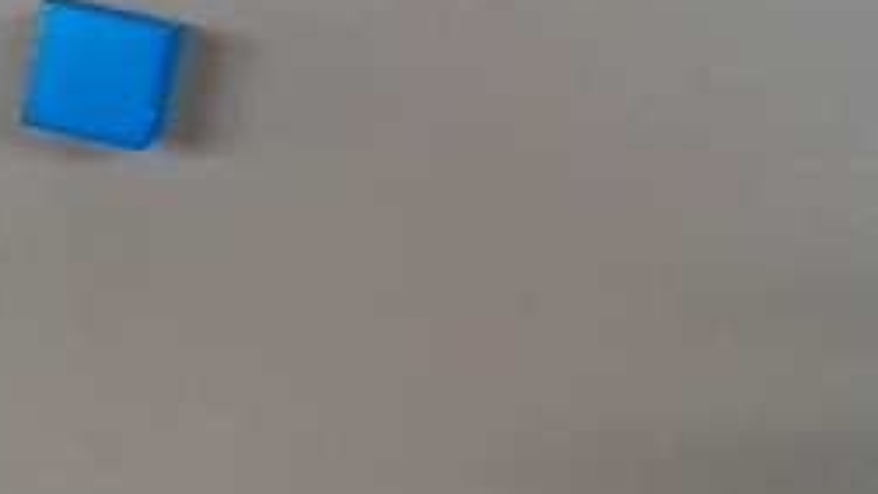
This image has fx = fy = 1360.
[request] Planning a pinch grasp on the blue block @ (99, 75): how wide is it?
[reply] 53 mm
